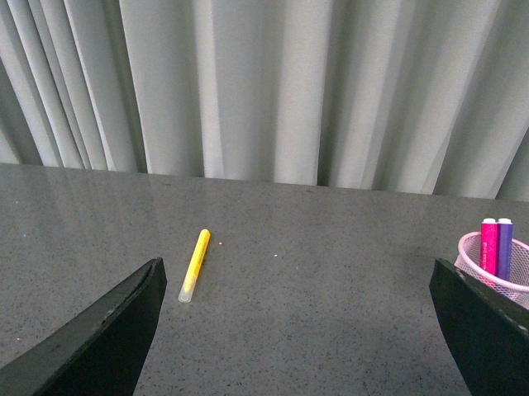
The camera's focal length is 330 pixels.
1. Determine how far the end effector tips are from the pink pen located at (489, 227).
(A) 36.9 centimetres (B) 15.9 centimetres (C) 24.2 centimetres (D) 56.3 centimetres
(A)
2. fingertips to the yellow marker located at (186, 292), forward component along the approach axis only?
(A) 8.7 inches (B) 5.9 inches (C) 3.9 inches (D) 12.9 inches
(A)
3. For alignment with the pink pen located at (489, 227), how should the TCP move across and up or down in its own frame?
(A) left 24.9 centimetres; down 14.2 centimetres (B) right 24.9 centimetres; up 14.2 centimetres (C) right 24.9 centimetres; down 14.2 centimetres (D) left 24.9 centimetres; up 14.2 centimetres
(C)
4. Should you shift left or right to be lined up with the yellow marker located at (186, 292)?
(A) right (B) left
(B)
